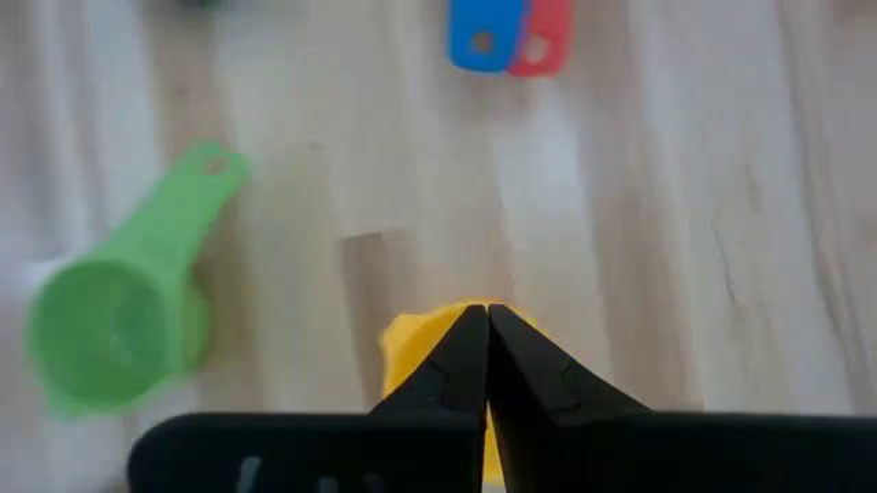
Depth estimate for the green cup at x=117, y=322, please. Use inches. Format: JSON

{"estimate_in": 9.1}

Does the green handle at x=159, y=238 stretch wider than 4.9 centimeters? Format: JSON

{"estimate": false}

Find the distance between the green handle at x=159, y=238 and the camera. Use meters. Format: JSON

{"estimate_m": 0.200}

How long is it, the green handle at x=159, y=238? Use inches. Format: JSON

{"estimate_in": 2.6}

